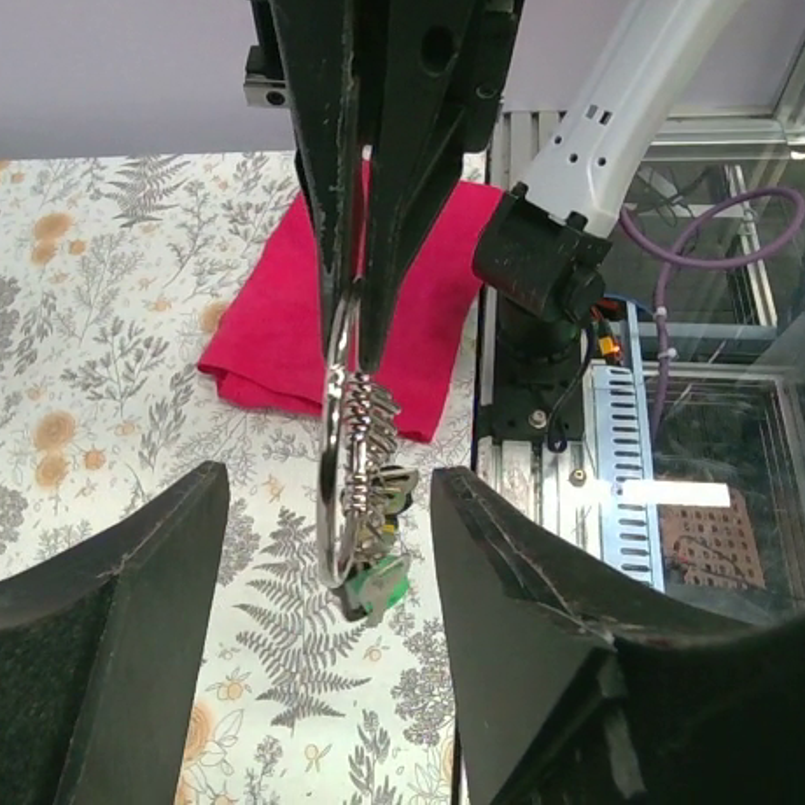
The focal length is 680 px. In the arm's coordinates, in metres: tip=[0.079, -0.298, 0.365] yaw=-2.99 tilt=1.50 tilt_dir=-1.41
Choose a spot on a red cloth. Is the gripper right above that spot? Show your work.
Red cloth: at (261, 357)
Where the gripper would land: (401, 742)
Offset right in the picture ≈ -0.103 m
Offset up in the picture ≈ 0.299 m
Picture right, in the arm's axes = (cos(yaw), sin(yaw)) = (cos(-2.99), sin(-2.99)) = (-0.989, -0.151)
Picture up, in the arm's axes = (-sin(yaw), cos(yaw)) = (0.151, -0.989)
Move = offset right × picture right + offset up × picture up = -0.103 × (-0.989, -0.151) + 0.299 × (0.151, -0.989) = (0.147, -0.280) m
Goal = tip + move = (0.079, -0.298) + (0.147, -0.280) = (0.226, -0.578) m
Length of the move = √(0.147² + (-0.280)²) = 0.316 m
Lined up (within 0.02 m)? 0.316 ≥ 0.02, so no
